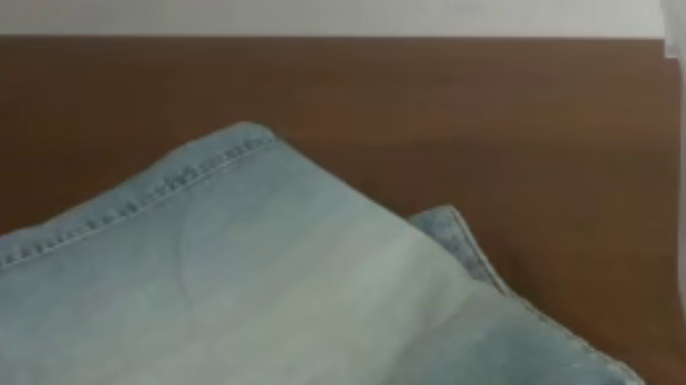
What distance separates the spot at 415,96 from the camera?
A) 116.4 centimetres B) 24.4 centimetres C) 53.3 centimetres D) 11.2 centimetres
C
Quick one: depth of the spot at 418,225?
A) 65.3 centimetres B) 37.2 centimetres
B
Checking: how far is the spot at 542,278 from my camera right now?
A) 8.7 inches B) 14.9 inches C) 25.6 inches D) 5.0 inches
B
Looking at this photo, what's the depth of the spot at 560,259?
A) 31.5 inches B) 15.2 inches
B
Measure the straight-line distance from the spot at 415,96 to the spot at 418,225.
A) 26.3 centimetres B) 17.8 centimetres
B
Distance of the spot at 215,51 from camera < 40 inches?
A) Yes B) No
A
